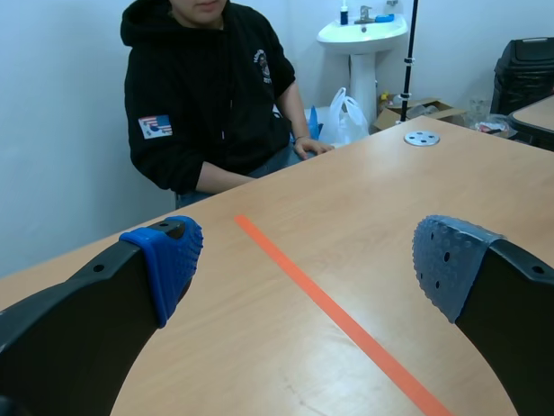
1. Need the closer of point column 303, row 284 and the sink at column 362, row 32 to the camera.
Point column 303, row 284 is closer to the camera.
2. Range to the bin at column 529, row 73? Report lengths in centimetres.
221.1 centimetres, roughly.
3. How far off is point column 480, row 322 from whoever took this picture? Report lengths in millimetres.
Looks like 97 millimetres.
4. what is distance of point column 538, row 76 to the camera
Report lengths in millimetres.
That's 2204 millimetres.
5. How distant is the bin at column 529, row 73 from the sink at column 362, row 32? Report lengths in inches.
My estimate is 42.6 inches.
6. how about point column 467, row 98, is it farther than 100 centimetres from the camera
yes
